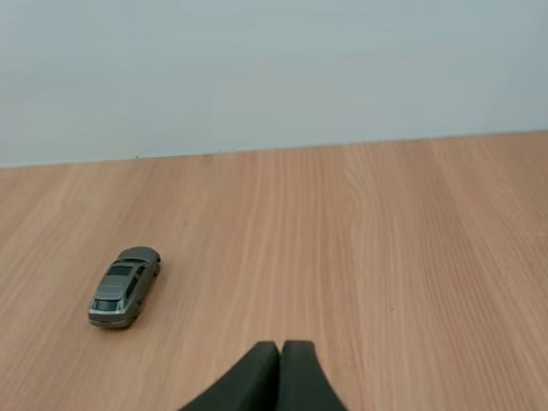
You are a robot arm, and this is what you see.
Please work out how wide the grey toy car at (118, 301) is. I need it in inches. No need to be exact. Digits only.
1
